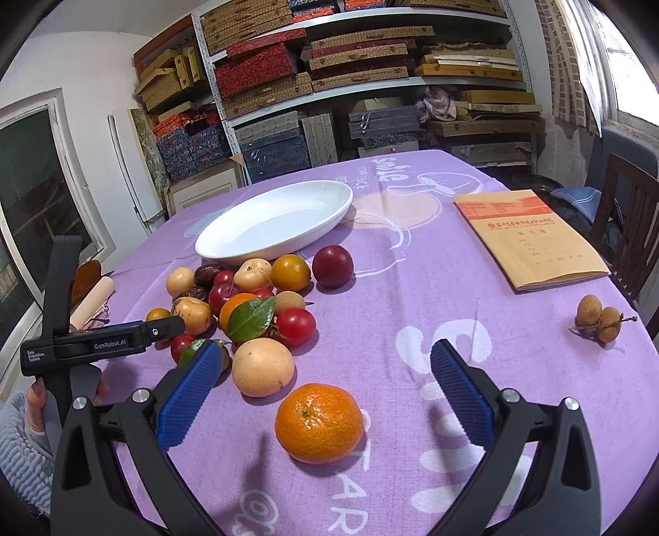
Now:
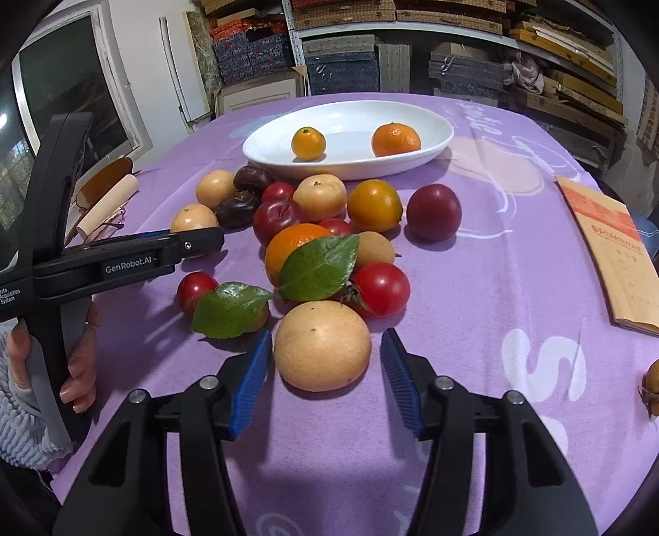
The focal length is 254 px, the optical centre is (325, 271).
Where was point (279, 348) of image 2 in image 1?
[234, 372]
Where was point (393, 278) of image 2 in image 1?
[300, 316]
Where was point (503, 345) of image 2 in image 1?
[397, 340]
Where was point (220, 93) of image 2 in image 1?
[170, 190]
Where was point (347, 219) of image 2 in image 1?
[274, 289]
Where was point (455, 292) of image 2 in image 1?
[355, 316]
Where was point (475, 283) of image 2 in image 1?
[371, 305]
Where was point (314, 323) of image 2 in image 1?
[250, 349]
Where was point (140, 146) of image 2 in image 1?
[104, 248]
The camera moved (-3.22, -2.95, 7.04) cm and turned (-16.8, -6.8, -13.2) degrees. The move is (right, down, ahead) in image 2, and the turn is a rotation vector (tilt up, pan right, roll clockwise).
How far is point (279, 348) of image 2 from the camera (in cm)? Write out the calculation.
Same point in image 1: (234, 372)
Lens distortion: too large to triangulate
Depth by eye ≈ 11.2 cm
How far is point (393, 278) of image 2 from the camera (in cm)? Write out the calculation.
Same point in image 1: (300, 316)
Lens distortion: small
With the camera's turn undone = (300, 316) rotated by (16.8, 6.8, 13.2) degrees = (329, 238)
Shift in x = 329 - 393 = -64 px
Pixels from centre = 329 - 325 = 4 px
Depth = (focal length × move right - pixels from centre × move ahead) / shift = (254 × (-3.22) - 4 × 7.04) / (-64) = (-817.88 - 28.16) / (-64) = -846.04 / (-64) = 13.2 cm
